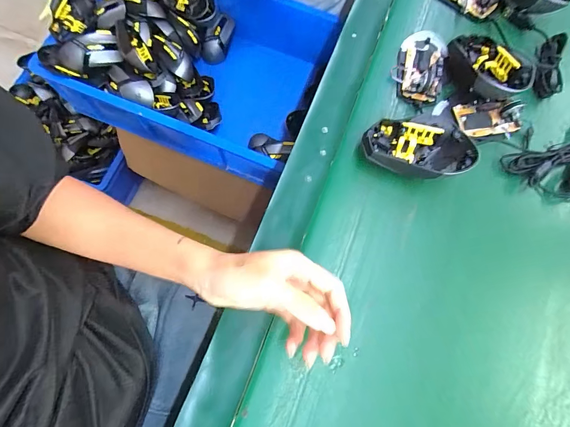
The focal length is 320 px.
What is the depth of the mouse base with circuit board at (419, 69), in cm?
41.2
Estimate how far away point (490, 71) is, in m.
0.373
